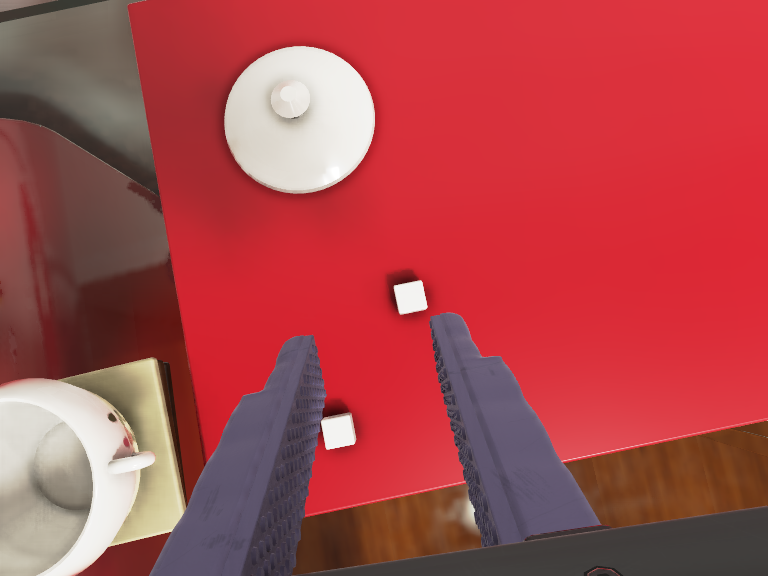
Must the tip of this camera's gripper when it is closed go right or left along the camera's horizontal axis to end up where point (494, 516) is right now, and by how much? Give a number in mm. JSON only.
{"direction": "right", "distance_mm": 21}

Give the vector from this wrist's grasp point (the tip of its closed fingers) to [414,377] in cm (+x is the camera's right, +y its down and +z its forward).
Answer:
(1.9, 2.3, 9.7)

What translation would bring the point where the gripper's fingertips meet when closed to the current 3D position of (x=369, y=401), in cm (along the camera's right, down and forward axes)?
(-0.5, 3.6, 9.7)

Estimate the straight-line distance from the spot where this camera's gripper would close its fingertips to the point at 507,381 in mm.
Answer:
73

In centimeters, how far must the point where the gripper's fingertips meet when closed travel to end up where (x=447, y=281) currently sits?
11.2

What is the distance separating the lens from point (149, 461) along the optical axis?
0.250 meters

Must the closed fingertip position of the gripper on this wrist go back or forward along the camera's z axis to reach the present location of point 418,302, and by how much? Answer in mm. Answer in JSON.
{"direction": "forward", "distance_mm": 89}

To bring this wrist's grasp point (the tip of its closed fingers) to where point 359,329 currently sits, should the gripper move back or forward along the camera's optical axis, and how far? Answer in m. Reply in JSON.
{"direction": "forward", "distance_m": 0.100}

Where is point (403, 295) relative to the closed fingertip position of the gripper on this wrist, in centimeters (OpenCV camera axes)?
(1.3, -2.1, 9.0)

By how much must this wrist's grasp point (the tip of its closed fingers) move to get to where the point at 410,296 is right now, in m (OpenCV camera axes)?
(0.016, -0.020, 0.089)

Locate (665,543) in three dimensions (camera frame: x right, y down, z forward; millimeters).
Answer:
(34, 31, 69)

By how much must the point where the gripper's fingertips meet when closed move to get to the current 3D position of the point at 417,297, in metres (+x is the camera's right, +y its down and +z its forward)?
(0.020, -0.019, 0.089)

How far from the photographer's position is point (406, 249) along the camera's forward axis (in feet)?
1.020

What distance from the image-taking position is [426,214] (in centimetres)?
31.2

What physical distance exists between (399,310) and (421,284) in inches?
0.69

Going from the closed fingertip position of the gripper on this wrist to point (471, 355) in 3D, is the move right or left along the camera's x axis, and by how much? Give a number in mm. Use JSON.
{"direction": "right", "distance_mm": 27}

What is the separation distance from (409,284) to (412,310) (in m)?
0.014

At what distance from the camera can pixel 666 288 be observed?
12.03 inches

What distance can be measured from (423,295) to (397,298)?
0.013 m

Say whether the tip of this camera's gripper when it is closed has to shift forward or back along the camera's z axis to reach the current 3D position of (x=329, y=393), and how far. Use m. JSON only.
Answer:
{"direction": "forward", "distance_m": 0.098}
